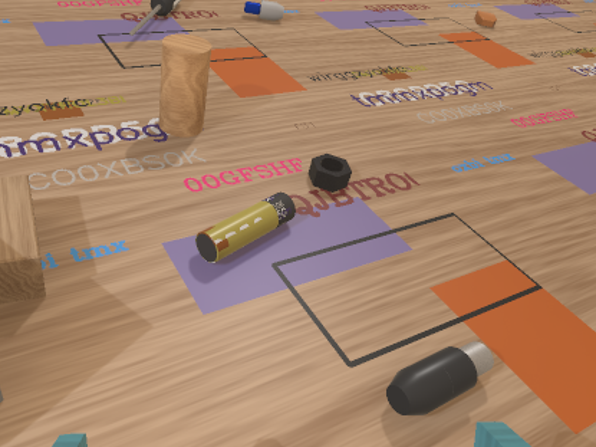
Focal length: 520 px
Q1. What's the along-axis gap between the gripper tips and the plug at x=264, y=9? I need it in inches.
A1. approximately 15.4 inches

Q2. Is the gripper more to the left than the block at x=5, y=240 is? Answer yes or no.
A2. no

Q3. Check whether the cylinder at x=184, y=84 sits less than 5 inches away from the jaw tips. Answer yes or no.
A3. no

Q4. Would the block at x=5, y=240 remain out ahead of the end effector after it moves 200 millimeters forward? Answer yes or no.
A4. no

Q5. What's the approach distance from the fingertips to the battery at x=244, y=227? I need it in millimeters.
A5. approximately 126 millimeters

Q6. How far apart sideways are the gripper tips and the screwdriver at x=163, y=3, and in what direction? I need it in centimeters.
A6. left: 6.1 centimeters

